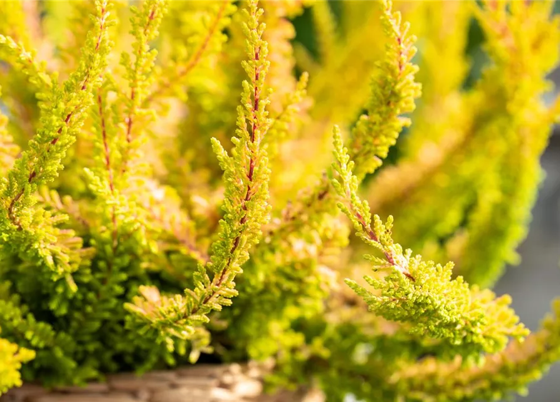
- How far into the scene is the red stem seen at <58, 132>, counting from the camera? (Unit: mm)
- 215 mm
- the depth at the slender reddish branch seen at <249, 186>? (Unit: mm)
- 214 mm
